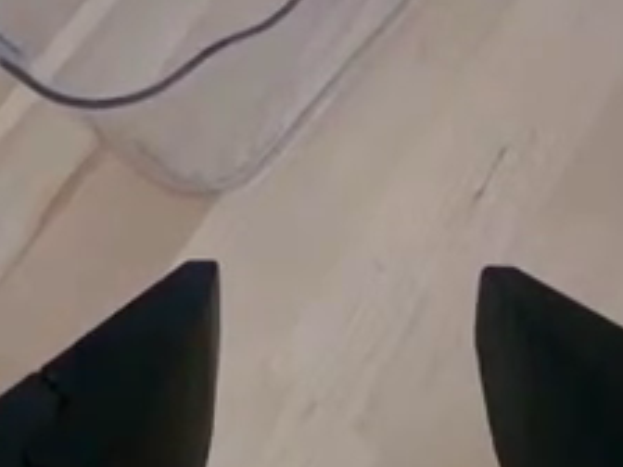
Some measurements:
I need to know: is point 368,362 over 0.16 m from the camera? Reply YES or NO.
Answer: YES.
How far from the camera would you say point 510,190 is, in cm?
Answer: 30.9 cm.
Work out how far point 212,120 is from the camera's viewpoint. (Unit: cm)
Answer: 32.9 cm.
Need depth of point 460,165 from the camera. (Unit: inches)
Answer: 12.3 in.
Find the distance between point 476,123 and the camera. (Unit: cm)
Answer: 31.7 cm.
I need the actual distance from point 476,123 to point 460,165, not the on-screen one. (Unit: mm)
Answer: 17 mm.
